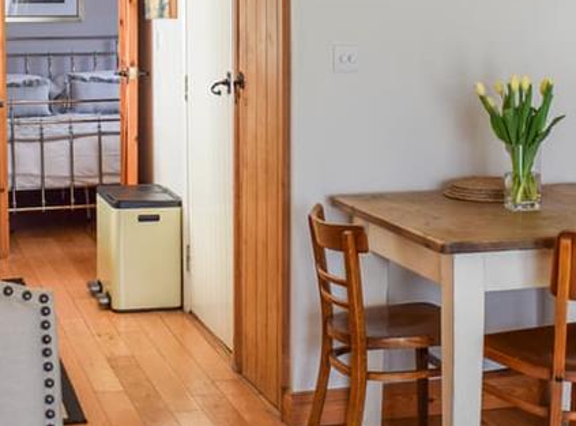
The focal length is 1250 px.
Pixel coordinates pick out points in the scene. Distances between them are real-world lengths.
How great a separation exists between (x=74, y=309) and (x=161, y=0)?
64.2 inches

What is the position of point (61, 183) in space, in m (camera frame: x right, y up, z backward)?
(-1.41, 0.19, -7.75)

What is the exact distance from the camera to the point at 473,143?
172 inches

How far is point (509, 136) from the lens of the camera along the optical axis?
12.7 ft

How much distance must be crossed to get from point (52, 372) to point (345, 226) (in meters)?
1.42

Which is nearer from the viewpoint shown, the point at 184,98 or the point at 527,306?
the point at 527,306

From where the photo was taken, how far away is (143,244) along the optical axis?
232 inches

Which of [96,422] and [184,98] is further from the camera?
[184,98]

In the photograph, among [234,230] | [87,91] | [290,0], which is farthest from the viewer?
[87,91]

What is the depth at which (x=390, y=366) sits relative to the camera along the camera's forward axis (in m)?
4.39

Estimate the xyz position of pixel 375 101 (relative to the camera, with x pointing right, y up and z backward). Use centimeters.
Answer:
(30, 38, -424)

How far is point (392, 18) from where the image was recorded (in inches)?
167

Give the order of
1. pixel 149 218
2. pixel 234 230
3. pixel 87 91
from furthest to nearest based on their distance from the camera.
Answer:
pixel 87 91, pixel 149 218, pixel 234 230

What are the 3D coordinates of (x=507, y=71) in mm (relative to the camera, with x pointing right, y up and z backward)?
(769, 498, -4376)

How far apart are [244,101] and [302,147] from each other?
59 centimetres

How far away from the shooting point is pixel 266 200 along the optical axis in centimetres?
445

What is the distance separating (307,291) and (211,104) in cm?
141

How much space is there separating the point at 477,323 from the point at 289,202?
97 cm

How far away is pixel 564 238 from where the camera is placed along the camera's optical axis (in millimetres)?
3284

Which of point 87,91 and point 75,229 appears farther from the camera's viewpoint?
point 87,91

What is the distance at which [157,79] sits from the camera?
6725 millimetres

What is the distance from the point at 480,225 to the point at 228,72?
5.95ft

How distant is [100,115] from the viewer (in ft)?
27.0
